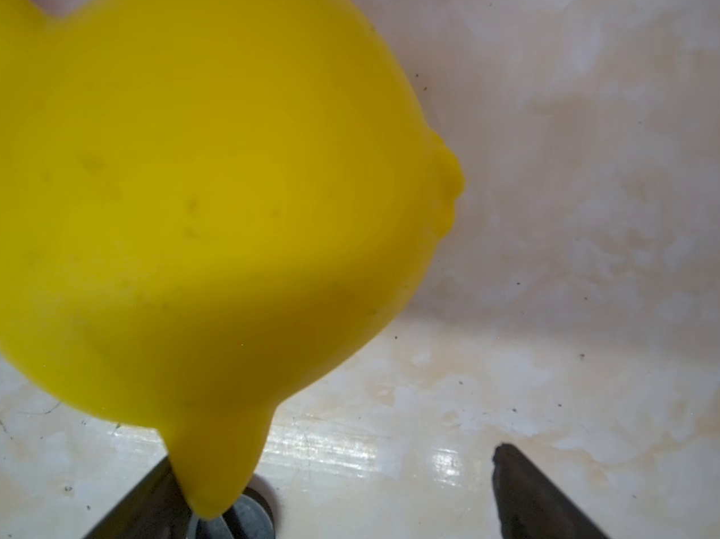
The end effector points straight at the yellow piggy bank after shifting 2.2 centimeters left and 7.0 centimeters up.
